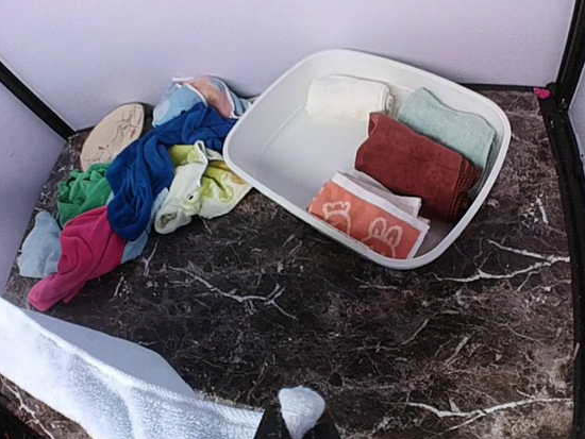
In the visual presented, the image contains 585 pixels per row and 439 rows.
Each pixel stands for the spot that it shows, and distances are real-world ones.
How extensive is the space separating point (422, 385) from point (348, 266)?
0.177 m

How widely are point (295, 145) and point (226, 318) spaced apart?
0.936ft

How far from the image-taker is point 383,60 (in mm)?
504

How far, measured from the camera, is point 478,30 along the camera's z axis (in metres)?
0.462

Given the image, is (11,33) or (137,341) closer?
(137,341)

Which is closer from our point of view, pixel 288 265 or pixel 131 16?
pixel 288 265

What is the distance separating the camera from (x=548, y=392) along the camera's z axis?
0.310m

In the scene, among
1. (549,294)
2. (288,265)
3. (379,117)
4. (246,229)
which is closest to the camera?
(549,294)

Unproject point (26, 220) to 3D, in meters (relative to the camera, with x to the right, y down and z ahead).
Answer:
(-0.713, -0.002, 0.797)

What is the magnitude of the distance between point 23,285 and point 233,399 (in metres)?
0.592

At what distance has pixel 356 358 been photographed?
405mm

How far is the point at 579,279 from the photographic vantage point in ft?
1.184

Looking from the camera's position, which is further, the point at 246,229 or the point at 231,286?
the point at 246,229

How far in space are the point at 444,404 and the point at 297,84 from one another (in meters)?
0.503

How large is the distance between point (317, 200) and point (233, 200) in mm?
175

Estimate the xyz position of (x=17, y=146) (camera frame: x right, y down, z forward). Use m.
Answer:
(-0.727, -0.200, 0.763)

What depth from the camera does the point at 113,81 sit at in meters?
0.716

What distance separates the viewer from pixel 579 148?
1.540 feet

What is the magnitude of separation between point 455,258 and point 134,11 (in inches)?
25.78

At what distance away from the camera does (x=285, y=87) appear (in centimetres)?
55.8

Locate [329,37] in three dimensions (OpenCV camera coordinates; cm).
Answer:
(6.0, -29.9, 54.7)

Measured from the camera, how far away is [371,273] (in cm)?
44.9

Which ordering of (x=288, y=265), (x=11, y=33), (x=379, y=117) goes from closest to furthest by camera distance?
(x=379, y=117) → (x=288, y=265) → (x=11, y=33)
